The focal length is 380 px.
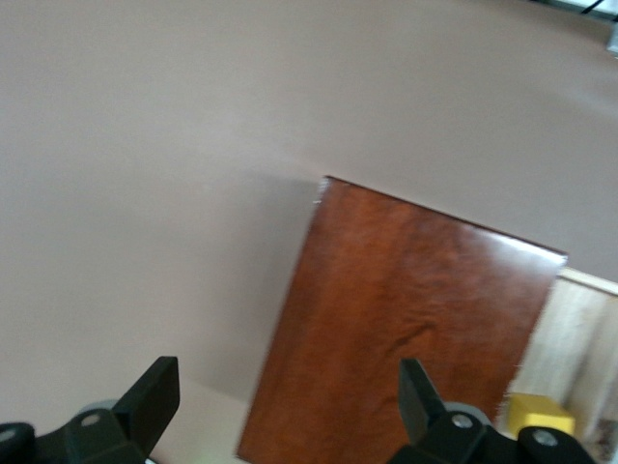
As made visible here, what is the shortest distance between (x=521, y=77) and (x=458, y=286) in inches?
14.81

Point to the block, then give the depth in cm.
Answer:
(541,414), 43.3 cm

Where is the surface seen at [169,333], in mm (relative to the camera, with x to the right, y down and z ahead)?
(-254, 173, 665)

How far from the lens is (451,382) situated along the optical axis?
39.4cm

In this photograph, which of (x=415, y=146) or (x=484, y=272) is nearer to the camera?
(x=484, y=272)

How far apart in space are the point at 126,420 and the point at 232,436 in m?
0.626

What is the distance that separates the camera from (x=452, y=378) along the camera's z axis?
0.394 meters

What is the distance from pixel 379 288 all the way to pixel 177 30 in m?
0.555

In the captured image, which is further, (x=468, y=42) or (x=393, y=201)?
(x=468, y=42)

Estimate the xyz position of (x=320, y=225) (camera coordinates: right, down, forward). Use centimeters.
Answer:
(0.9, -1.1, 40.4)

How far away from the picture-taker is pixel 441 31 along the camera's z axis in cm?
57.2

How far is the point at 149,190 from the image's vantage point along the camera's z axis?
25.78 inches

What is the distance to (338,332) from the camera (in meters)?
0.408

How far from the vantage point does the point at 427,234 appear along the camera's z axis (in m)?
0.388

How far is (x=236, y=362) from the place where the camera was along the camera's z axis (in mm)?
651

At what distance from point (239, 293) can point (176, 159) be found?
255 millimetres

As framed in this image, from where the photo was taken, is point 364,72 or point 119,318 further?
point 119,318

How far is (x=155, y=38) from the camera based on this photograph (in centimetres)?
63.7
